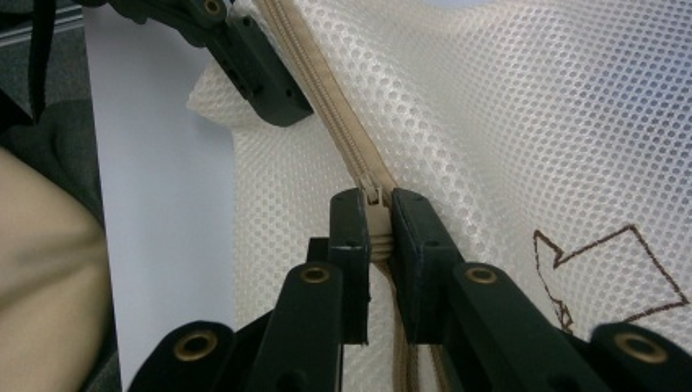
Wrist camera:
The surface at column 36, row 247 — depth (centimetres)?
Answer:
It's 20.8 cm away.
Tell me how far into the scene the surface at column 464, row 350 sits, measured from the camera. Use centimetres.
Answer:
I'd say 6.5 cm.
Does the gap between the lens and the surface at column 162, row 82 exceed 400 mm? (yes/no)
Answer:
no
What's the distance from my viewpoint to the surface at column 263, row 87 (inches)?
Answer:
Looks like 6.2 in.
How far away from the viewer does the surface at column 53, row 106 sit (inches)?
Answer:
Roughly 11.2 in.
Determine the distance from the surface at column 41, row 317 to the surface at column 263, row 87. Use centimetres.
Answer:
Roughly 18.7 cm in a straight line.
